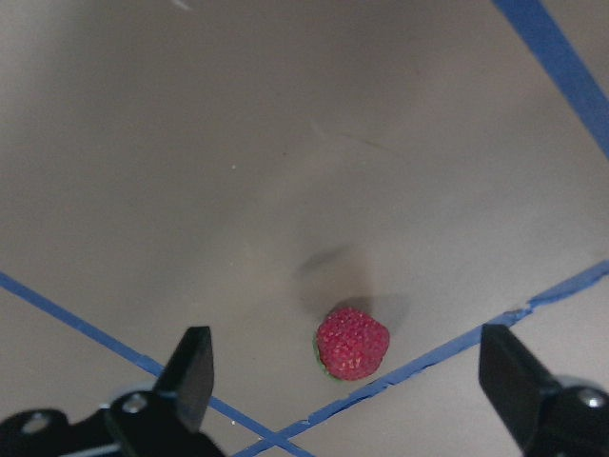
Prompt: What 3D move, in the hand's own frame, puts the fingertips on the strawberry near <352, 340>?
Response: right 5 mm; down 15 mm; forward 26 mm

